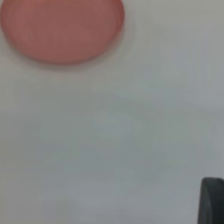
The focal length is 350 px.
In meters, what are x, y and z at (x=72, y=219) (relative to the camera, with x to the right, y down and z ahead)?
(-0.048, 0.129, 0.415)

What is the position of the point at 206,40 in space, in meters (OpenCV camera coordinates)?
(0.156, -0.119, 0.577)

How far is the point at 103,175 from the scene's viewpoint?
44.6cm

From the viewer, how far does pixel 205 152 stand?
1.539 feet

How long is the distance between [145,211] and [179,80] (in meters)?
0.210

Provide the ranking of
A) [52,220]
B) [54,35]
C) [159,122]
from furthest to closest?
[54,35], [159,122], [52,220]

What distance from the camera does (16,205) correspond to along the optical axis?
0.422 meters

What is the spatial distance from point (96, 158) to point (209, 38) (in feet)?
0.936

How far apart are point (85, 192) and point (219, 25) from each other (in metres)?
0.368

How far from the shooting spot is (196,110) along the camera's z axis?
0.504 metres

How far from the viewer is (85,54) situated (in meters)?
0.546

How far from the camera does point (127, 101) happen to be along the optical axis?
50.8 cm

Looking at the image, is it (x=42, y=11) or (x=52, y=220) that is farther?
(x=42, y=11)

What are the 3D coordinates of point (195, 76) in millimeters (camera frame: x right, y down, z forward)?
(129, -55, 537)

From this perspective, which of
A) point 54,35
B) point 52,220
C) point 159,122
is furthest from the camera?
point 54,35

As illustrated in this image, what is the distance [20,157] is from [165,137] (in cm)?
19.6

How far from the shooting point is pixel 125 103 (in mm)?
506

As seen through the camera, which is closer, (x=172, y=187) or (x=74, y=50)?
(x=172, y=187)

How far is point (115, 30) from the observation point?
0.569m

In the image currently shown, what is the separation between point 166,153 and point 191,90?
0.115 meters

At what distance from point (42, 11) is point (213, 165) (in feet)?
1.218

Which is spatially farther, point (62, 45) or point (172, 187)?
point (62, 45)

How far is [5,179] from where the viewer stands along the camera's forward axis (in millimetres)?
439
